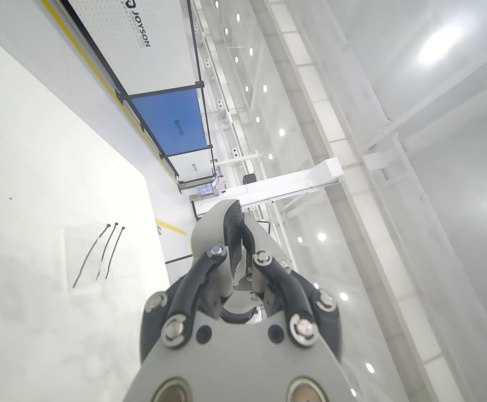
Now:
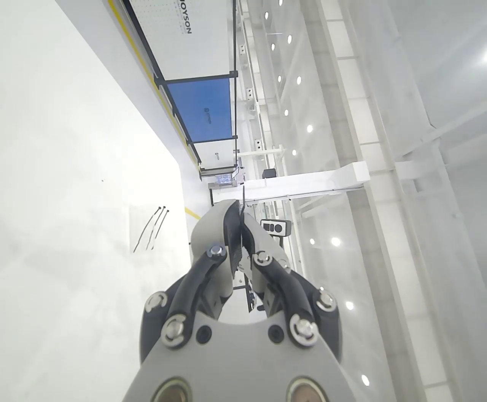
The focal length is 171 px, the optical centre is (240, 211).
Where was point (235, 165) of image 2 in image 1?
[214, 174]
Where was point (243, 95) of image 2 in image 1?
[214, 106]
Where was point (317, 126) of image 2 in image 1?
[288, 130]
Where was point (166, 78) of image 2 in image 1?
[129, 93]
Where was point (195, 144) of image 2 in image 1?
[170, 158]
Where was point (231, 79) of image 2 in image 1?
[198, 90]
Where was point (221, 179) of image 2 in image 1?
[202, 190]
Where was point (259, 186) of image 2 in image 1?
[241, 192]
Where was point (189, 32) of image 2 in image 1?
[148, 45]
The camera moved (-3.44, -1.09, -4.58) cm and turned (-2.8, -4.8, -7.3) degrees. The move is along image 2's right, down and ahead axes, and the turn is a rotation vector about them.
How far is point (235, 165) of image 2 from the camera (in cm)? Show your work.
In image 1: (214, 174)
Lens distortion: small
Without the rotation = (214, 174) rotated by (2.8, 4.8, 7.3) degrees = (234, 163)
Shift in y = 163 − 165 = -2 px, too small to triangulate
Depth ≈ 289.2 cm
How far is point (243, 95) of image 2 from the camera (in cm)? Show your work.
In image 1: (214, 106)
Lens distortion: small
Without the rotation = (214, 106) rotated by (2.8, 4.8, 7.3) degrees = (242, 93)
Shift in y = 93 − 95 = -2 px, too small to triangulate
Depth ≈ 474.7 cm
